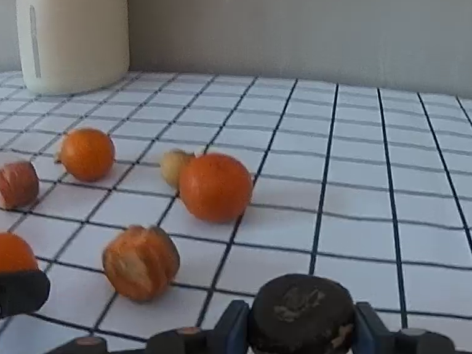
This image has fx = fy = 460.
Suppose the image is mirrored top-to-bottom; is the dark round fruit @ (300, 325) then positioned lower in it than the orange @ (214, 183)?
no

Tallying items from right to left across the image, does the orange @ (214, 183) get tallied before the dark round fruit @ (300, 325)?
no

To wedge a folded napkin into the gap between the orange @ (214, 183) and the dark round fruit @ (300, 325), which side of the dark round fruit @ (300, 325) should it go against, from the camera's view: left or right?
left

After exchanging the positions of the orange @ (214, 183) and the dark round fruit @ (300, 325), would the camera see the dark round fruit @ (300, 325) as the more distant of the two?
yes

